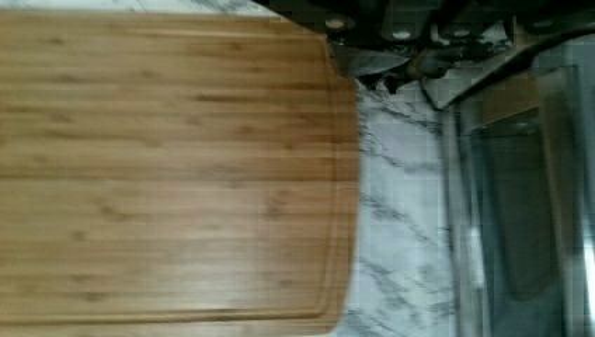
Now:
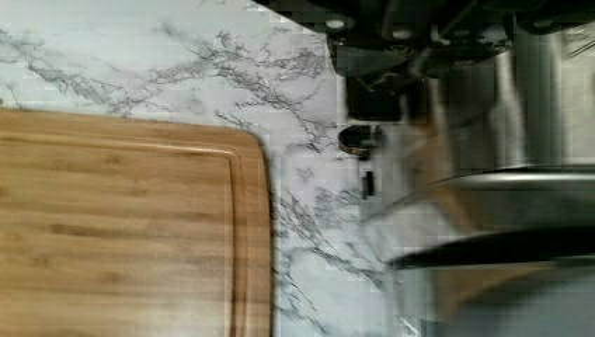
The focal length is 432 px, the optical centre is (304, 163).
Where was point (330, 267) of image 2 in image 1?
[396, 120]
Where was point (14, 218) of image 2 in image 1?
[168, 91]
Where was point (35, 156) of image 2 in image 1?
[175, 45]
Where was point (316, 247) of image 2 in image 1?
[385, 107]
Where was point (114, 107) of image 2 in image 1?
[221, 9]
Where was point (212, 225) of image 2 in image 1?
[313, 91]
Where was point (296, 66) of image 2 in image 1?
out of view
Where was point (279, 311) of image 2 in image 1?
[361, 151]
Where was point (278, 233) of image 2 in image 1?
[356, 99]
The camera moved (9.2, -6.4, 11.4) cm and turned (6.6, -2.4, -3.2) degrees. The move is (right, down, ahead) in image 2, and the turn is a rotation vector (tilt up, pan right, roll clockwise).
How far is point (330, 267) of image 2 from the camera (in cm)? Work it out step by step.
Same point in image 1: (396, 120)
Lens distortion: small
Corrected for the turn = (396, 120) rotated by (-6.6, 2.4, 3.2) degrees = (416, 175)
Disparity in y = 175 - 267 = -92 px
Pixels from centre = 175 - 163 = 12 px
Depth = (focal length · move down - pixels from centre · move ahead) / disparity = (432 · (-6.4) - 12 · 11.4) / (-92) = (-2764.8 - 136.8) / (-92) = -2901.6 / (-92) = 31.5 cm
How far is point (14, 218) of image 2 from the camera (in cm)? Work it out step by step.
Same point in image 1: (168, 91)
Lens distortion: small
Corrected for the turn = (168, 91) rotated by (-6.6, 2.4, 3.2) degrees = (192, 135)
Disparity in x = 192 - 14 = 178 px
Pixels from centre = 192 - 304 = -112 px
Depth = (focal length · move right - pixels from centre · move ahead) / disparity = (432 · 9.2 - (-112) · 11.4) / 178 = (3974.4 - (-1276.8)) / 178 = 5251.2 / 178 = 29.5 cm
